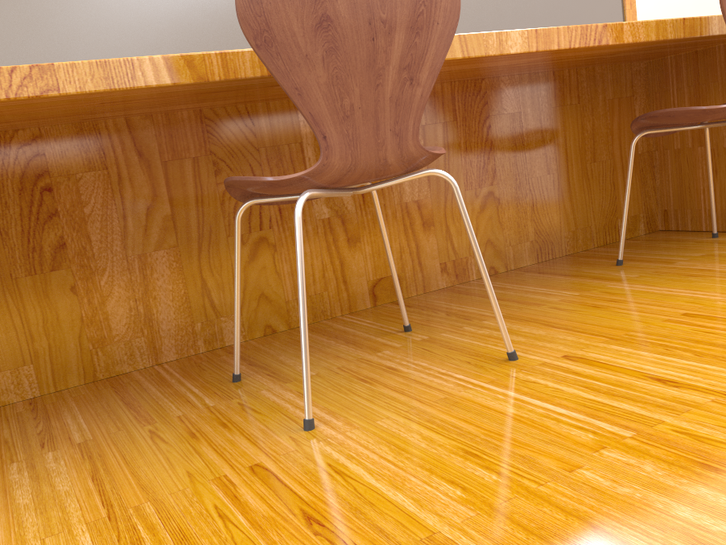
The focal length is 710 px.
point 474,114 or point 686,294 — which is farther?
point 474,114

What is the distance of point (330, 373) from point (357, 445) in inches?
14.7

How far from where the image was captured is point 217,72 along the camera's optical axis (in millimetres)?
1212

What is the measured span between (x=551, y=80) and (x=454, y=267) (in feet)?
2.12

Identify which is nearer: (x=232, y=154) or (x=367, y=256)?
(x=232, y=154)

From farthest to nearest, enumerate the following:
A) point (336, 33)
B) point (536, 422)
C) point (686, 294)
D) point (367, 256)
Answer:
point (367, 256)
point (686, 294)
point (336, 33)
point (536, 422)

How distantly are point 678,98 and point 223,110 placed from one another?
4.73ft

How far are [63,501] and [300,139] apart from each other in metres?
1.06

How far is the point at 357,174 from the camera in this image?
1166 millimetres

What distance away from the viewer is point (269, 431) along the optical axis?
1118mm

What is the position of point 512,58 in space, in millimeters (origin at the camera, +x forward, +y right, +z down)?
(1584, 330, -473)

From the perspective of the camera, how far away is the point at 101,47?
1.59 meters

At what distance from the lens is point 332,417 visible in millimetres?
1135

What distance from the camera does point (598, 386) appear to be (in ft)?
3.58

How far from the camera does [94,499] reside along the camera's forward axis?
0.97m

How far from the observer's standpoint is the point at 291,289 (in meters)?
1.79

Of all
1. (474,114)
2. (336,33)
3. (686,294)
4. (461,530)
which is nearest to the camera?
(461,530)

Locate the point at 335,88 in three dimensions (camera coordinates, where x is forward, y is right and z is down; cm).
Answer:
(110, -4, -28)

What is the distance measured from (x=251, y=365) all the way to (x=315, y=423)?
1.41ft

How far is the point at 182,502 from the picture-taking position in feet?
3.00

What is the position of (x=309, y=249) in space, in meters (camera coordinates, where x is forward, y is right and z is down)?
(1.81, -0.14, -0.06)

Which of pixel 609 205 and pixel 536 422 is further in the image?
pixel 609 205

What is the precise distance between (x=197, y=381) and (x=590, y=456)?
2.81 ft
